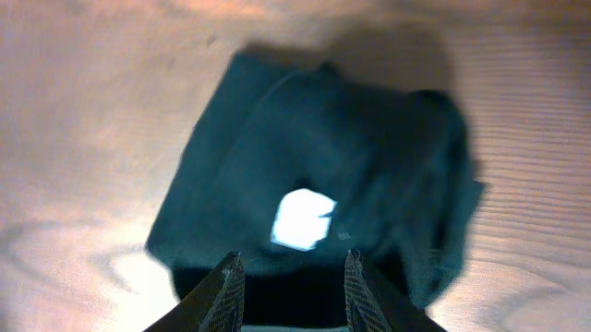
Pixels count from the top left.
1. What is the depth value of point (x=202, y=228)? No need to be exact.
around 20 centimetres
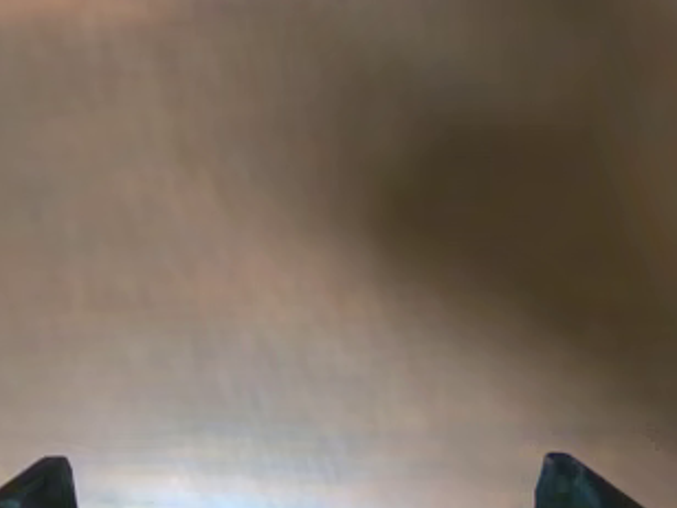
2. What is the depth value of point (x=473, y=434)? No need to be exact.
around 23 centimetres
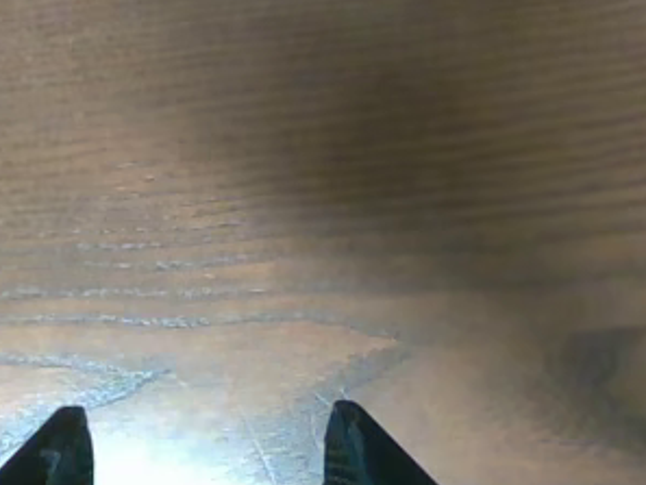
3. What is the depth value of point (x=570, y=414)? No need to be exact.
around 25 centimetres
